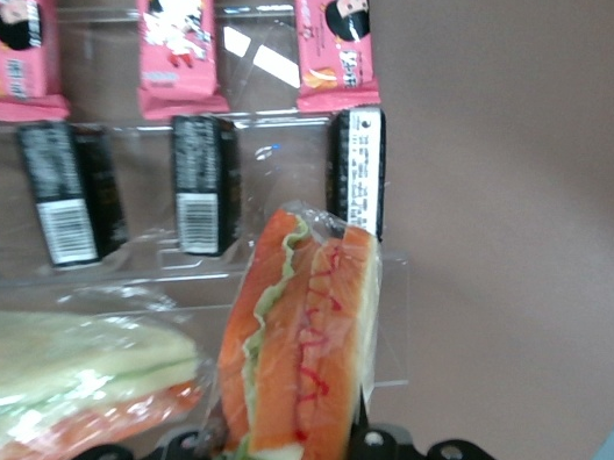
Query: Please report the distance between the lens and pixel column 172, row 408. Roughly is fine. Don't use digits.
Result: Twenty-three centimetres.
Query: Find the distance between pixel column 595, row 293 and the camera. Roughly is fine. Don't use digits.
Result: Forty-one centimetres.
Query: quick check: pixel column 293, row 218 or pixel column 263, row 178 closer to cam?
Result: Pixel column 293, row 218.
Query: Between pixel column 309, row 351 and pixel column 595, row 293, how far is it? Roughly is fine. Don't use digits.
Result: Thirty-nine centimetres.
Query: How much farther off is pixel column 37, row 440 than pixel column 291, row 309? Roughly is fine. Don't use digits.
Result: Three centimetres.
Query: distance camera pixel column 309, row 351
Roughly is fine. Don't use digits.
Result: Fourteen centimetres.
